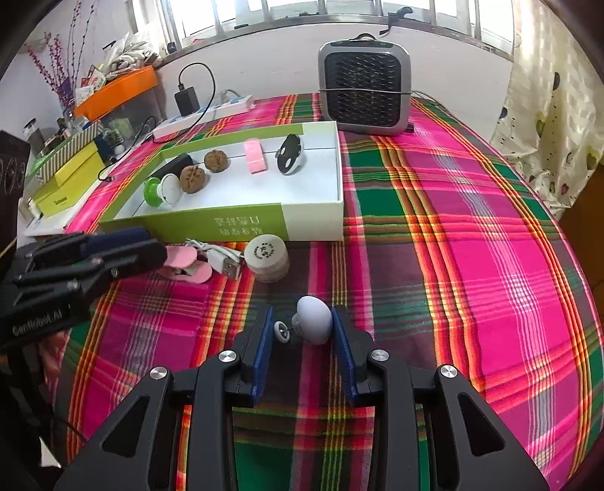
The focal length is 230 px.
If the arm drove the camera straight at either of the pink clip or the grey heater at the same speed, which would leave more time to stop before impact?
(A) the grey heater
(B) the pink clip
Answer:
A
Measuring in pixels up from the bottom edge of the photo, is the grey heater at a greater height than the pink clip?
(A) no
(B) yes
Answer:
B
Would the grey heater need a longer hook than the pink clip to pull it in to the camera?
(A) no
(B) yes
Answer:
B
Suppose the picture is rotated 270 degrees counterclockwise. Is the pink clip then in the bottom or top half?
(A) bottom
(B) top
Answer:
B
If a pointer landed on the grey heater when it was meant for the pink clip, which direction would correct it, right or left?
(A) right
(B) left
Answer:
B
